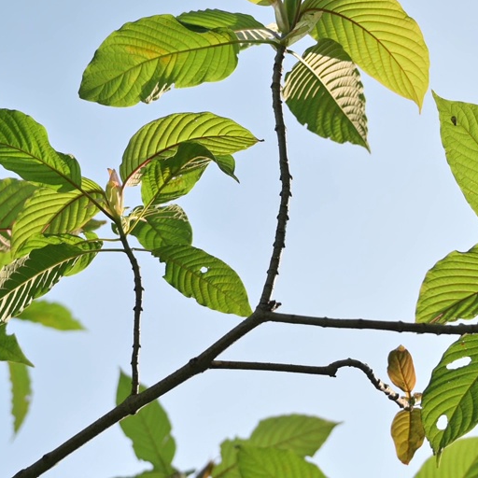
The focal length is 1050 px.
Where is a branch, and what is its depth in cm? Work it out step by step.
Location: (283, 184)
Endpoints: (269, 308), (283, 48)
Apparent size = √((283 − 269)² + (308 − 48)²) = 260 px
Actual size ≈ 14.1 cm
Distance from the camera = focal length × actual size ÷ apparent size = 1050 × 14.1 ÷ 260 = 56.9 cm
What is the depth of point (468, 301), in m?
0.57
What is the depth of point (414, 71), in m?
0.61
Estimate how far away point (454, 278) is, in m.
0.57
